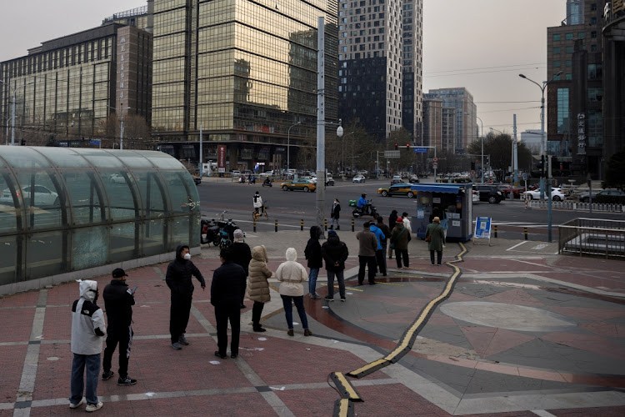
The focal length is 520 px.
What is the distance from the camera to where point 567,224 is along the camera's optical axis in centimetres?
2152

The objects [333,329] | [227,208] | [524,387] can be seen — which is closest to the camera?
[524,387]

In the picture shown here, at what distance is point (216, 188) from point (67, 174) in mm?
51397

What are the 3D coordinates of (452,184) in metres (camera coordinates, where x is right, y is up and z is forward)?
(6.85, 1.16, 25.16)

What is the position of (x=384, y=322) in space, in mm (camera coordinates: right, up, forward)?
(1524, -2405, 10906)

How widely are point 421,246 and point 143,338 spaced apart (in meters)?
16.0

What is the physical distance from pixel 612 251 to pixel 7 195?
2041 cm

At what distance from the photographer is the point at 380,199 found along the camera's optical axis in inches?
2050

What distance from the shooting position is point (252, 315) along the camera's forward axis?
10.2m

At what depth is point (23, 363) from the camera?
7832 millimetres

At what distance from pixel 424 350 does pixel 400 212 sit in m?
30.2

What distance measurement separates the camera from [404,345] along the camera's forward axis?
923cm

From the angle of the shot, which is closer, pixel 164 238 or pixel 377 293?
pixel 377 293

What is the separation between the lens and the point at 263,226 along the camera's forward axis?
29578 millimetres

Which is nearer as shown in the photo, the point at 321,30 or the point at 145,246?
the point at 145,246

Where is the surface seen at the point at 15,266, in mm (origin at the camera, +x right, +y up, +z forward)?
(-7081, -1380, 12297)

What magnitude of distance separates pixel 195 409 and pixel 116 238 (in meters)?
9.96

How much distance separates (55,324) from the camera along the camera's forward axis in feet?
32.9

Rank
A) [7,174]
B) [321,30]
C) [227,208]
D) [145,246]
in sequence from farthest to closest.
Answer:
1. [227,208]
2. [321,30]
3. [145,246]
4. [7,174]

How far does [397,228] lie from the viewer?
1705 centimetres

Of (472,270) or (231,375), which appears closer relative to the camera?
(231,375)

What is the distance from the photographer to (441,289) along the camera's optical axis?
46.2 ft

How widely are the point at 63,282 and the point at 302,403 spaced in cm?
940
